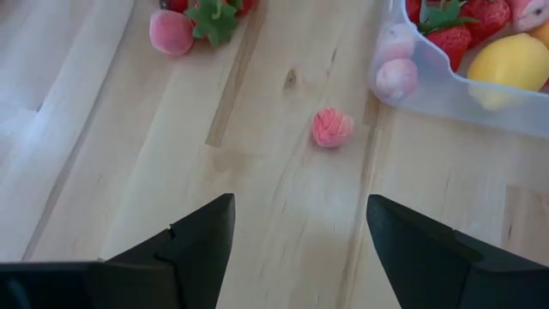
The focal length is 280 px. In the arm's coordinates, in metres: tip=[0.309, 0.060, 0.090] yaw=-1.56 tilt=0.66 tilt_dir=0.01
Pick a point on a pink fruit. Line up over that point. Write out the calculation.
Pink fruit: pixel (170, 30)
Going straight down, the gripper lands at: (292, 223)
Error right in the picture: about -0.087 m
Error up in the picture: about 0.134 m
Picture right, in the arm's axes = (cos(yaw), sin(yaw)) = (cos(-1.56), sin(-1.56)) = (0.011, -1.000)
Picture up, in the arm's axes = (-sin(yaw), cos(yaw)) = (1.000, 0.011)
Move = error right * picture right + error up * picture up = -0.087 * (0.011, -1.000) + 0.134 * (1.000, 0.011) = (0.133, 0.088) m
New position = tip + move = (0.309, 0.060) + (0.133, 0.088) = (0.442, 0.148) m
Distance to move = sqrt(0.133^2 + 0.088^2) = 0.159 m
Lined up before the move (within 0.02 m)? 0.159 >= 0.02, so no
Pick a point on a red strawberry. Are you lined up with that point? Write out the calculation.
Red strawberry: pixel (450, 39)
Going straight down, the gripper lands at: (292, 223)
Error right in the picture: about 0.109 m
Error up in the picture: about 0.119 m
Picture right, in the arm's axes = (cos(yaw), sin(yaw)) = (cos(-1.56), sin(-1.56)) = (0.011, -1.000)
Picture up, in the arm's axes = (-sin(yaw), cos(yaw)) = (1.000, 0.011)
Move = error right * picture right + error up * picture up = 0.109 * (0.011, -1.000) + 0.119 * (1.000, 0.011) = (0.120, -0.108) m
New position = tip + move = (0.309, 0.060) + (0.120, -0.108) = (0.429, -0.048) m
Distance to move = sqrt(0.120^2 + (-0.108)^2) = 0.161 m
Lined up (within 0.02 m)? 0.161 >= 0.02, so no
